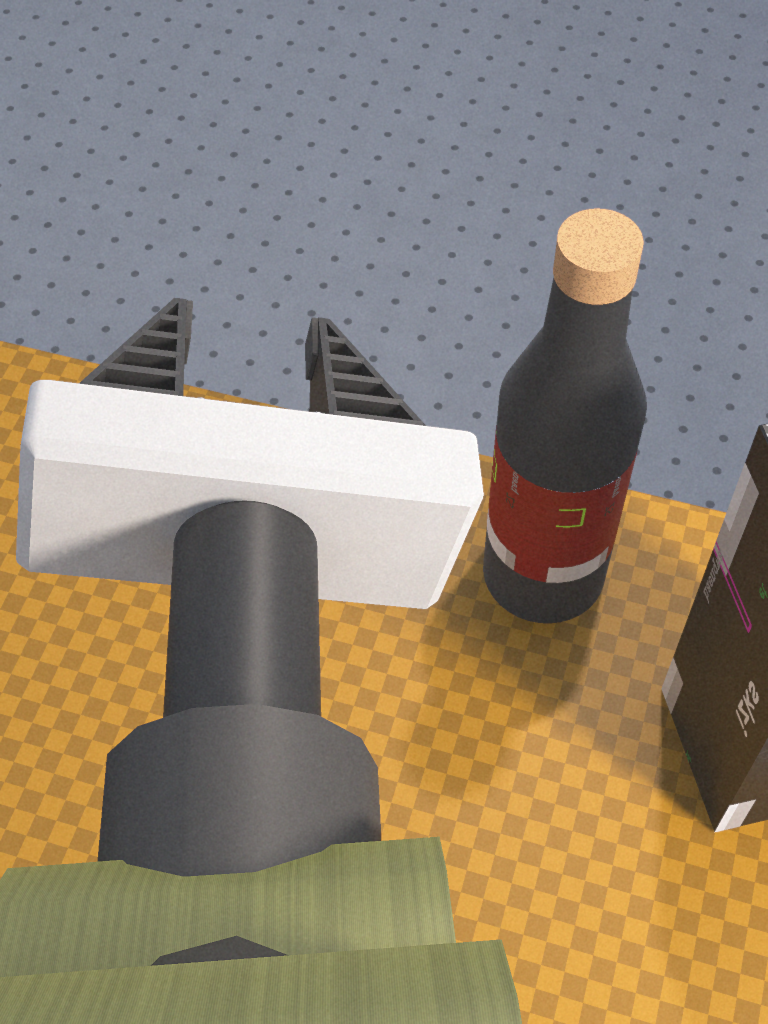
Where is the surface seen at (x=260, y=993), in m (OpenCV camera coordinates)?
(-0.019, 0.074, 0.212)

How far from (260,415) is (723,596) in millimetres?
229

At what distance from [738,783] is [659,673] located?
0.095 meters

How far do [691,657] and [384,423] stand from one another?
0.811 feet

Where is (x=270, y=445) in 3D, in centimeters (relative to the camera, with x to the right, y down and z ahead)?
(-3.1, -1.8, 38.0)

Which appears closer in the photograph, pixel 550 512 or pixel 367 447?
pixel 367 447

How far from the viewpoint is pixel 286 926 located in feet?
0.912

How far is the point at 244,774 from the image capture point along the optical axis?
1.015 feet

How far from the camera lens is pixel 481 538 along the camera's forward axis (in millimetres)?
686

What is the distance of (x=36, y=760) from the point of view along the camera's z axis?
0.626 m

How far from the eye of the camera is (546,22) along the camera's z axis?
2.289 m

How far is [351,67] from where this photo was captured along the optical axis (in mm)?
2235

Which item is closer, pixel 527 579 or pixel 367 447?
pixel 367 447

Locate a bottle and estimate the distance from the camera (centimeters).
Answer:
[568, 430], 53.5 centimeters

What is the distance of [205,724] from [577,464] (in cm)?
26.5

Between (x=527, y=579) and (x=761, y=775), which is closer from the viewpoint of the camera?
(x=761, y=775)

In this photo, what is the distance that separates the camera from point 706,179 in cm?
208.9

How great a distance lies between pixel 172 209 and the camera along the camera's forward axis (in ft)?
6.791
